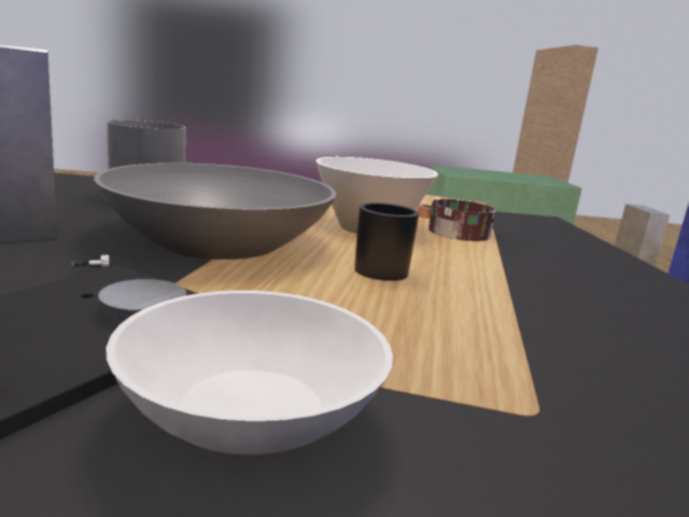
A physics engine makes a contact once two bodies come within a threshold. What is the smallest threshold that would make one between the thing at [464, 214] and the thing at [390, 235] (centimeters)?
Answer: 14.2
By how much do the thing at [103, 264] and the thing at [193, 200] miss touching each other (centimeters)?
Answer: 3.4
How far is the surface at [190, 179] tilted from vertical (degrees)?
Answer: 34
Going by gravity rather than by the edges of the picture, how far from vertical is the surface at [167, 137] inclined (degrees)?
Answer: 0
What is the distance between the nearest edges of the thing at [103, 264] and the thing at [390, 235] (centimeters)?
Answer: 19.3
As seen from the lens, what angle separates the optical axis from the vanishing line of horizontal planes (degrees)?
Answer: 17
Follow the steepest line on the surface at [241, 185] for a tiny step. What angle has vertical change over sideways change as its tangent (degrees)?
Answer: 53
